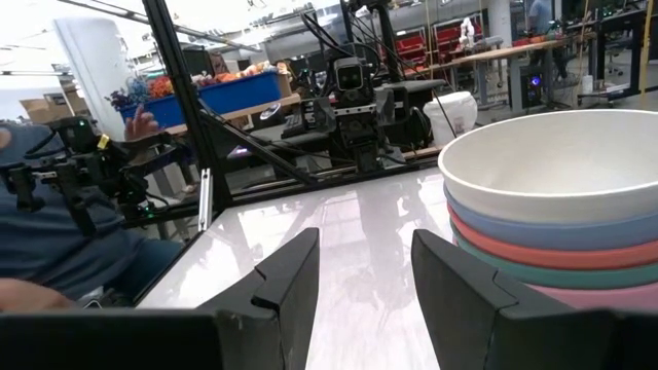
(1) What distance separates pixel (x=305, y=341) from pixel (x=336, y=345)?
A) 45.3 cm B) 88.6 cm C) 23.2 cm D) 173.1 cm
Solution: C
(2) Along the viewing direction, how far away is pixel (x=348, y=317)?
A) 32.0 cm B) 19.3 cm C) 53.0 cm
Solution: A
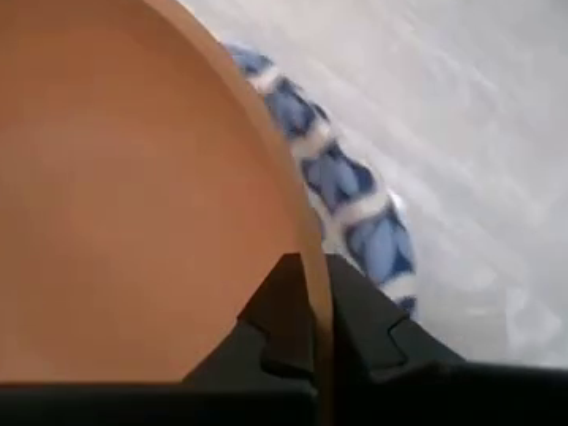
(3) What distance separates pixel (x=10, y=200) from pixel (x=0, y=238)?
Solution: 1.1 cm
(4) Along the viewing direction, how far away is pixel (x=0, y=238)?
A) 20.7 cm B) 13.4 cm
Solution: B
